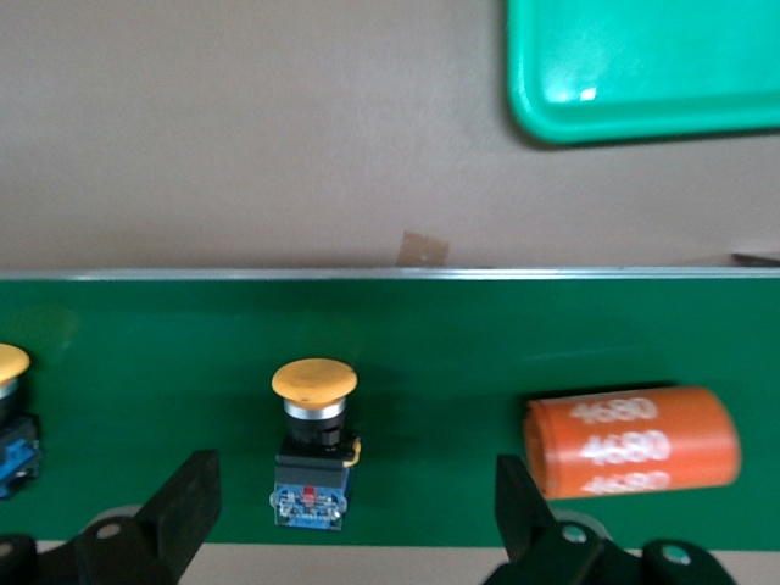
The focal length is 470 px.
1. Robot, how far forward along the approach axis is the green tray at (605, 70) from your fingertips?
[1] 1.1 in
[2] 4.7 in
[3] 2.3 in
2
2. up or down in the picture so the gripper points at the green tray at (605, 70)
[1] down
[2] up
2
3. Are my finger tips less than 4.2 in off from the yellow button at (315, 383)?
[1] No
[2] Yes
2
